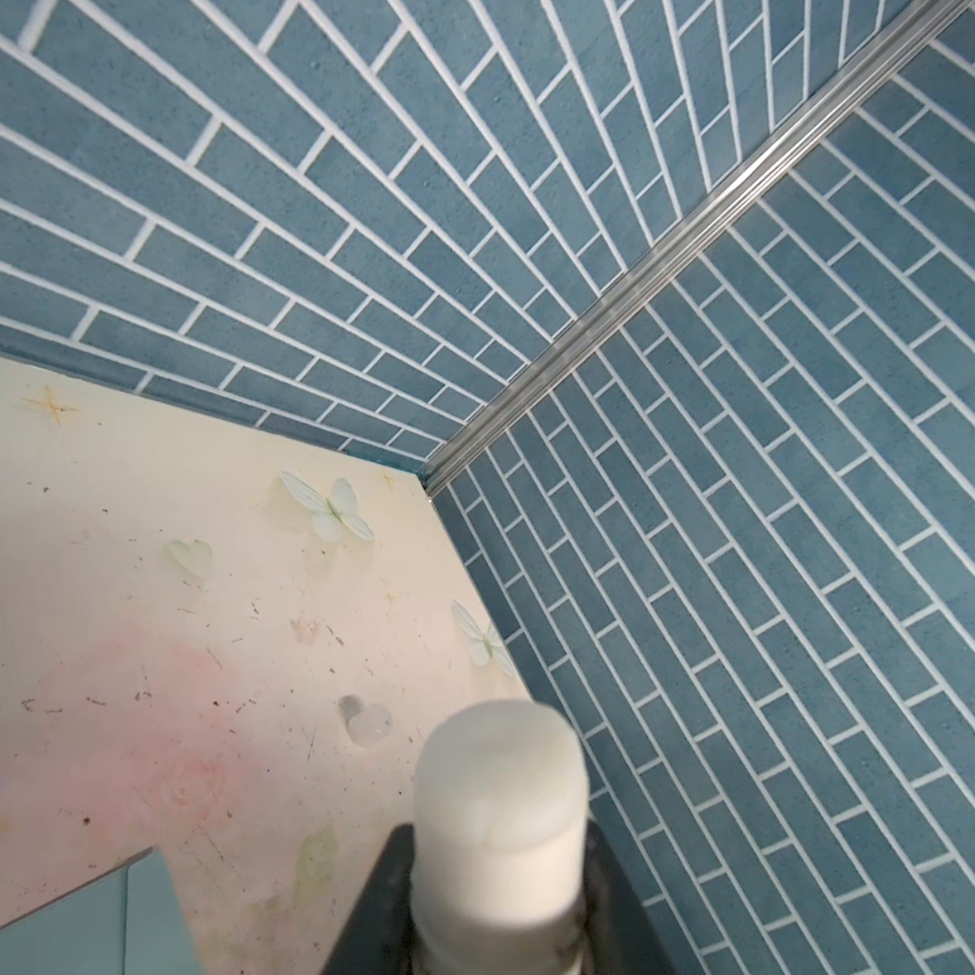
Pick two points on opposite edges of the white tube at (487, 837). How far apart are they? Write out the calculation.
Physical size: about 2.1 cm
Edges: (414, 835), (584, 840)
Apparent size = sqrt((584 - 414)^2 + (840 - 835)^2) = 170 px
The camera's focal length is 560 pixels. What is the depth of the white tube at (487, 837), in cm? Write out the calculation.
Depth = focal length * physical size / apparent size = 560 * 2.1 / 170 = 6.9 cm
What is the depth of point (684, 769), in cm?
66.2
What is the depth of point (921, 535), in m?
0.57
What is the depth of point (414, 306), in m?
0.58
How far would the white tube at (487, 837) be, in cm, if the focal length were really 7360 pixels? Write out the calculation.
Depth = focal length * physical size / apparent size = 7360 * 2.1 / 170 = 90.9 cm
